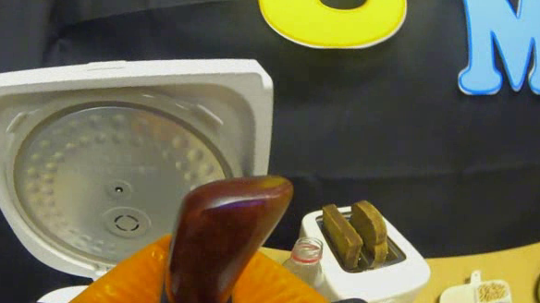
- which one is more distant point [5, 256] or the white toaster seen at [366, 265]
= point [5, 256]
- Which has more distance from the camera: point [408, 39] or the dark wooden spoon seen at [223, 237]?
= point [408, 39]
- Is point [80, 54] farther from the camera than point [190, 125]? (yes/no)
= Yes
- I want to know how far point [231, 78] is from the camera. Answer in millimetres.
= 169
- What's the length of the vector from the dark wooden spoon seen at [223, 237] to the white toaster seen at [366, 265]? Answer in millimetres.
= 284
- Camera distance of point [37, 1]? Answer in millimetres.
= 428
- Please determine how far apart point [5, 256] and point [408, 39] are. Answer in millimetres.
= 1054
- depth from camera for point [82, 263]
Answer in millimetres.
= 223
